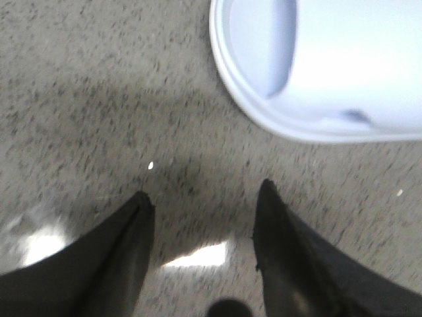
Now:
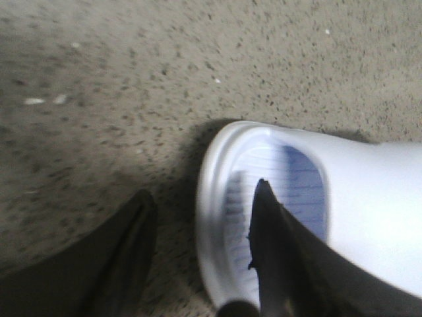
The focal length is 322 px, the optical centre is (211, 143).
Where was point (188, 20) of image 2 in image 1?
out of view
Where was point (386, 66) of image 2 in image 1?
out of view
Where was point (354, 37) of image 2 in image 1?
out of view
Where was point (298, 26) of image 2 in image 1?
out of view
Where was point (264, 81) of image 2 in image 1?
out of view
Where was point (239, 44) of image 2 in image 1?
out of view
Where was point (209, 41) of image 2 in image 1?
out of view
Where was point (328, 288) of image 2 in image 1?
on the gripper
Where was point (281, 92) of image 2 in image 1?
out of view
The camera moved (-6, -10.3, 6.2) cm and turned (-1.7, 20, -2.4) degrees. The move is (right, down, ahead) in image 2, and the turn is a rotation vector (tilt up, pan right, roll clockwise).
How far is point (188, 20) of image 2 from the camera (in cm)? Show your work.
Match in image 1: out of view, so can't triangulate
Depth ≈ 15.4 cm
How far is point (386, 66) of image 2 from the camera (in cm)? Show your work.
Match in image 1: out of view, so can't triangulate
Depth ≈ 23.9 cm
